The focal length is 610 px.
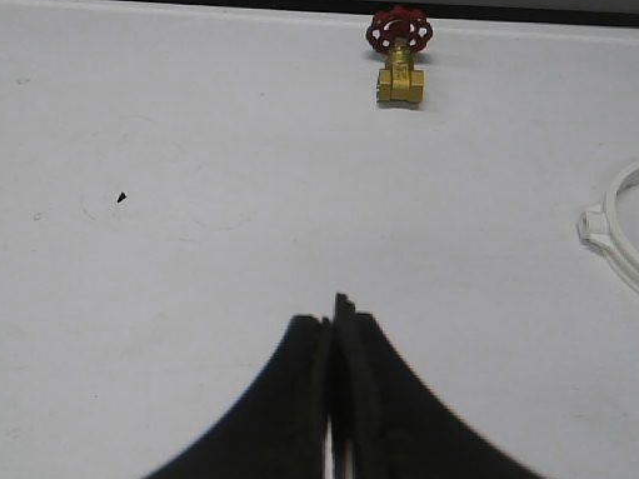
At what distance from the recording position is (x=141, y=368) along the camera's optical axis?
33.5 cm

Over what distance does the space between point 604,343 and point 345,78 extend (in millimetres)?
274

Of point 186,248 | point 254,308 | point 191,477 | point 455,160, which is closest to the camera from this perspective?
point 191,477

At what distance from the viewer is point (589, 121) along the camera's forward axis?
1.521ft

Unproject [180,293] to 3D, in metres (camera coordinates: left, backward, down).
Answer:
(0.081, -0.363, 0.031)

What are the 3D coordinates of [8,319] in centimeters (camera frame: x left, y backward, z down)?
(17.4, -35.1, 4.4)

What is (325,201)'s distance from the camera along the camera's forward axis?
41.0 centimetres

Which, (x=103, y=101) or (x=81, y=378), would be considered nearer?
(x=81, y=378)

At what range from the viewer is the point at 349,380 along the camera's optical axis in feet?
0.329

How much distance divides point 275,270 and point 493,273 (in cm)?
13.4

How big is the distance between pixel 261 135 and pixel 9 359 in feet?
0.714

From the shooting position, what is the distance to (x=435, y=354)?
343 millimetres

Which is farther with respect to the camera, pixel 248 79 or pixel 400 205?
pixel 248 79

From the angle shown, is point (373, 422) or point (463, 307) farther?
point (463, 307)

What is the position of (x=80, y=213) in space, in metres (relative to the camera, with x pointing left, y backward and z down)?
(0.154, -0.399, -0.017)

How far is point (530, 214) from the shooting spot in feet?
1.335

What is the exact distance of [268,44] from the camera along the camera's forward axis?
0.515 m

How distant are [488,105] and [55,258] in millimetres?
327

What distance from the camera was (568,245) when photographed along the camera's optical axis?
0.391 m

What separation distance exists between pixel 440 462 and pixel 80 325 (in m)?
0.316

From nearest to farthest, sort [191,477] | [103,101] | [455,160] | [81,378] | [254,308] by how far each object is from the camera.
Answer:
[191,477], [81,378], [254,308], [455,160], [103,101]

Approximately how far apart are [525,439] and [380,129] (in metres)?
0.238

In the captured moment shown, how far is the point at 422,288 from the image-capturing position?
37.0cm
